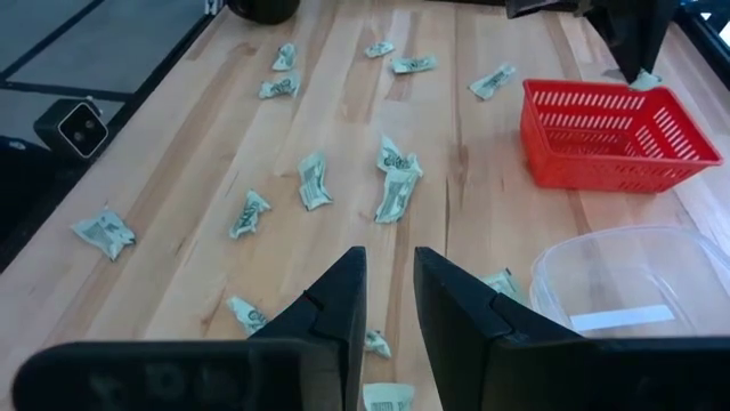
measured fingertip distance to the small packet at x=105, y=232 (metres) = 0.318
the red basket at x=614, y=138 approach depth from the jaw tips (metres) = 0.316
sideways move to the red basket (metres; positive means right) = 0.269
